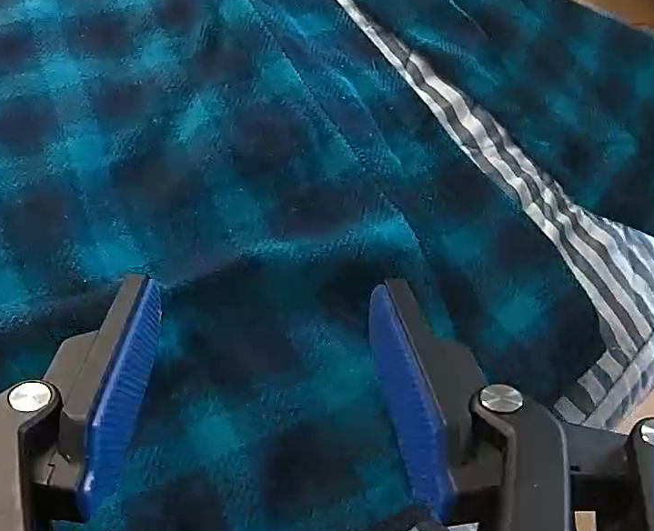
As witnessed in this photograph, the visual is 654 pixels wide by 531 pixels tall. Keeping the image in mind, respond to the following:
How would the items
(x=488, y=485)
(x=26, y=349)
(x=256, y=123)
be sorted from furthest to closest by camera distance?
(x=256, y=123)
(x=26, y=349)
(x=488, y=485)

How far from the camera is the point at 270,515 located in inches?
7.90

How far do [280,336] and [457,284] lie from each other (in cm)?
9.1

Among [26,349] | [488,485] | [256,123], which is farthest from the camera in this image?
[256,123]

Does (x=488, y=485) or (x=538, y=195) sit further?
(x=538, y=195)

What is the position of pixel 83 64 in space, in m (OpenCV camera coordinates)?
(-0.129, -0.104, 0.263)

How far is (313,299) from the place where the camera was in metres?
0.244

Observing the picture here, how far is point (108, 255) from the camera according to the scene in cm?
22.5

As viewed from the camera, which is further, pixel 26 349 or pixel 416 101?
pixel 416 101

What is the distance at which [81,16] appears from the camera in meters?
0.275

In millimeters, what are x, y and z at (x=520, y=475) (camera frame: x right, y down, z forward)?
(27, 30, 70)

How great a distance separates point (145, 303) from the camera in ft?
0.354

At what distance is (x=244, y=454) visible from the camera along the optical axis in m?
0.209

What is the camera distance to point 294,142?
10.73 inches

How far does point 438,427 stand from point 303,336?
158mm

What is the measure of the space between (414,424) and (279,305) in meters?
0.154

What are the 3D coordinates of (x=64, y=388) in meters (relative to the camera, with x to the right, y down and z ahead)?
(-0.041, 0.021, 0.081)

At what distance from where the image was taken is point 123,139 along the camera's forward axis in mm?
251

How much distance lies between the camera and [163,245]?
0.235m

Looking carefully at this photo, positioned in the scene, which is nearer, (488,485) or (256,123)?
(488,485)

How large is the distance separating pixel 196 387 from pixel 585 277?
22.7 centimetres

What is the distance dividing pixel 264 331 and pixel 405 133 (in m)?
0.141

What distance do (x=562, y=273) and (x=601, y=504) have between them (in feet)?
0.690
